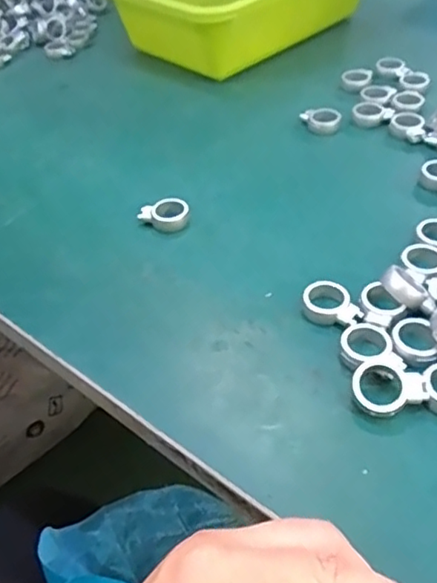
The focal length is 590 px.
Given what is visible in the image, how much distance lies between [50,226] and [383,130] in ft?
0.888

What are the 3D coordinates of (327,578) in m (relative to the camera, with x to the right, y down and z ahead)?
(0.033, 0.086, 0.182)

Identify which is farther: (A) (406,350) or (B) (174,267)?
(B) (174,267)

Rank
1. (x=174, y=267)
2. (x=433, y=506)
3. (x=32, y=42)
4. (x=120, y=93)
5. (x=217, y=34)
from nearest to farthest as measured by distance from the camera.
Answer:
(x=433, y=506)
(x=174, y=267)
(x=217, y=34)
(x=120, y=93)
(x=32, y=42)

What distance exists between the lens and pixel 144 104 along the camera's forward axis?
53.1 cm

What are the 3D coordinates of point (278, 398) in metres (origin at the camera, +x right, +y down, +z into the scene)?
(0.030, 0.053, 0.299)

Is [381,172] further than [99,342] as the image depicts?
Yes

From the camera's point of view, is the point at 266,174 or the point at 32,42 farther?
the point at 32,42

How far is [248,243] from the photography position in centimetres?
38.5

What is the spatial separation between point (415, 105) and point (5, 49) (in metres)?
0.432

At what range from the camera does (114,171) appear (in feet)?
1.469

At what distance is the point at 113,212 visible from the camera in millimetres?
411

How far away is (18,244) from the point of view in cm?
39.9

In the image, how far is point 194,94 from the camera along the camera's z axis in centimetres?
54.0

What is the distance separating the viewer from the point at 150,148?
464 millimetres

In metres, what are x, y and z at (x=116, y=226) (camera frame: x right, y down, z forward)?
(-0.070, -0.045, 0.401)

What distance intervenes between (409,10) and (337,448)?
55.4 cm

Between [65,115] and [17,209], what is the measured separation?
14.7 centimetres

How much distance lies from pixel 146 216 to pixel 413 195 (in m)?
0.184

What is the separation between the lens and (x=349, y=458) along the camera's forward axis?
10.73 inches

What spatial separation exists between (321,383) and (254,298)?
6.8 cm

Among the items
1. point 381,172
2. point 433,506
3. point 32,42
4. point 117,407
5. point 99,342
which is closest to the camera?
point 433,506

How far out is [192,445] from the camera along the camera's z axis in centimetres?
28.3
